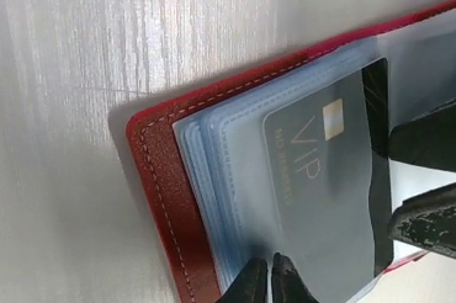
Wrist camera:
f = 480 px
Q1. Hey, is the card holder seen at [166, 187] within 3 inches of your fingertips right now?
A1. yes

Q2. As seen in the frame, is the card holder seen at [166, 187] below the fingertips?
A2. no

